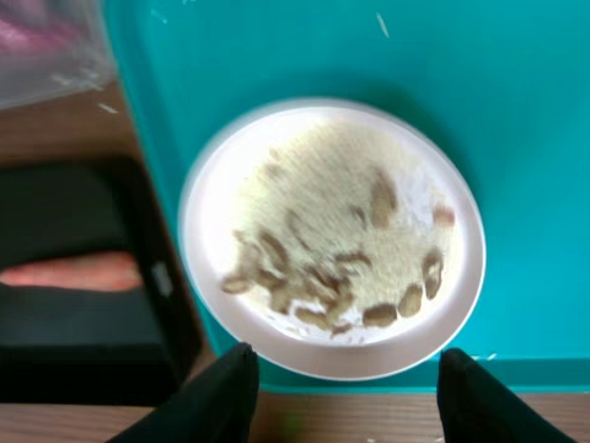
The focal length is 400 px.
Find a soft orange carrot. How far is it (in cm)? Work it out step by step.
Location: (71, 271)
Edges: (68, 257), (68, 288)
Size in pixels = 288 − 257 = 31 px
True size ≈ 2.3 cm
Distance = focal length × true size ÷ size in pixels = 400 × 2.3 ÷ 31 = 29.7 cm
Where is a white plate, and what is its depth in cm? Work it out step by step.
Location: (194, 234)
Edges: (182, 240), (484, 240)
Size in pixels = 484 − 182 = 302 px
True size ≈ 18.2 cm
Distance = focal length × true size ÷ size in pixels = 400 × 18.2 ÷ 302 = 24.1 cm
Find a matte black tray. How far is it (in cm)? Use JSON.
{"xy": [65, 211], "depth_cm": 28.8}
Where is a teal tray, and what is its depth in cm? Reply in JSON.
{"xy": [569, 147], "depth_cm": 21.0}
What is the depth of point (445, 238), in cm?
23.2
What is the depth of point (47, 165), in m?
0.278
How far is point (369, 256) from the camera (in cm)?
24.2
